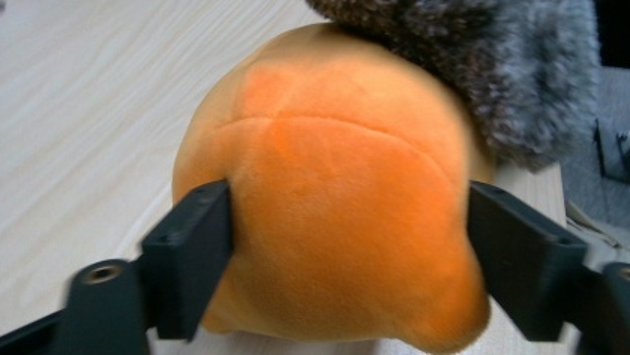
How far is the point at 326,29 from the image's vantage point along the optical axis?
0.104 m

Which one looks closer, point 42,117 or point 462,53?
point 462,53

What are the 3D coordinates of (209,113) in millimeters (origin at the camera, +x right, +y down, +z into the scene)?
(-30, -19, 93)

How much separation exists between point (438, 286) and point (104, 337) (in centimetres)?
6.5

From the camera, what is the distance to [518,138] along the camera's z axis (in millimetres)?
105

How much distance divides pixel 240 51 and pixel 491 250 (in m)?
0.256

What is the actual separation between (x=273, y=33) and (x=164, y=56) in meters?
0.097

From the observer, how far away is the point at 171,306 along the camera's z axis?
0.061 metres

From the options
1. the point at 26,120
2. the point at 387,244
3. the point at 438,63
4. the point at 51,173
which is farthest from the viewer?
the point at 26,120

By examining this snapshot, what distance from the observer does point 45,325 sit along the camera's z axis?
0.058m

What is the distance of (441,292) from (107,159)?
206mm

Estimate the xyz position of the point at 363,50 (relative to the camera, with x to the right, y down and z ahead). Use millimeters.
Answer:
(14, -36, 90)

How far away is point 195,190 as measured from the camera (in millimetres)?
80

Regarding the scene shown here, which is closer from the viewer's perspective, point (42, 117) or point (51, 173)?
point (51, 173)

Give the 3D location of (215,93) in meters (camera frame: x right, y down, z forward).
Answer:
(-0.030, -0.025, 0.097)

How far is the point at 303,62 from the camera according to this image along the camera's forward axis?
0.292 feet

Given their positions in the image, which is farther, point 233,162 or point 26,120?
point 26,120

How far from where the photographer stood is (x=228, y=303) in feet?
0.297

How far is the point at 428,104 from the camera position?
0.082 meters

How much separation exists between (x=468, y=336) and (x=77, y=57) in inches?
12.87

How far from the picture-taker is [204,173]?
89mm

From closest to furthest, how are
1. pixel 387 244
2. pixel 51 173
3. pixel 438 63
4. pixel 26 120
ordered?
1. pixel 387 244
2. pixel 438 63
3. pixel 51 173
4. pixel 26 120

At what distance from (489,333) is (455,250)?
0.327 ft
